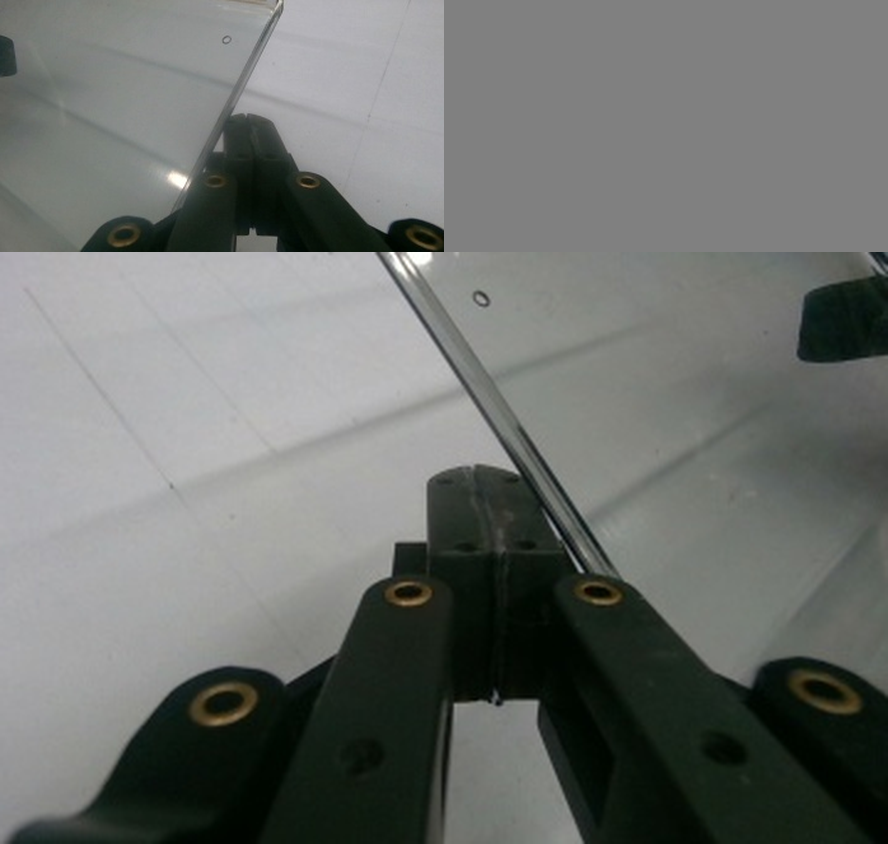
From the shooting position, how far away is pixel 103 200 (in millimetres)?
146

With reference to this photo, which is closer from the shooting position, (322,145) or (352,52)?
(322,145)

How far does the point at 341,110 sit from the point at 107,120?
0.155 metres

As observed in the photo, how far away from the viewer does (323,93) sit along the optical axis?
176mm

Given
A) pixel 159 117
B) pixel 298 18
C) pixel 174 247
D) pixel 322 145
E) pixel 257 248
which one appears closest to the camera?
pixel 174 247

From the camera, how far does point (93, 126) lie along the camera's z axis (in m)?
0.191

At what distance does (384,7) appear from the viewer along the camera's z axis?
0.230 m

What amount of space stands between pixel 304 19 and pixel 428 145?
0.143 m

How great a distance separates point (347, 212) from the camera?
0.060 meters

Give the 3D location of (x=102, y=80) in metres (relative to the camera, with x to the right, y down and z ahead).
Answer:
(-0.097, -0.037, 0.223)

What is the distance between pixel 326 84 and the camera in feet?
0.594

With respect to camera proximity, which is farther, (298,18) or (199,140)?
(298,18)

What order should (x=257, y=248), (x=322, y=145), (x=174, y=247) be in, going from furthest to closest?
(x=322, y=145), (x=257, y=248), (x=174, y=247)

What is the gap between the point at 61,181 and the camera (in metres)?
0.166

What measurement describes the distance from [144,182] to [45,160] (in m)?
0.079

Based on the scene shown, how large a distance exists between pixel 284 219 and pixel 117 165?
12.3 cm

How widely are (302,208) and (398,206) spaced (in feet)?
0.293

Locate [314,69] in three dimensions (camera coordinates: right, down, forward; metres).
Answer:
(0.065, -0.040, 0.193)

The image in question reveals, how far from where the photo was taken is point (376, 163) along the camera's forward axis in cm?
13.9

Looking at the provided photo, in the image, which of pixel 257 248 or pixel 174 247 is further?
pixel 257 248

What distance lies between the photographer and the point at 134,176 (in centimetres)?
15.8

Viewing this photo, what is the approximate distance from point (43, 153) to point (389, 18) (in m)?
0.277

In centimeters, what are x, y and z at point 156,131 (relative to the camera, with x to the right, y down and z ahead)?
(-4.2, 0.4, 17.8)
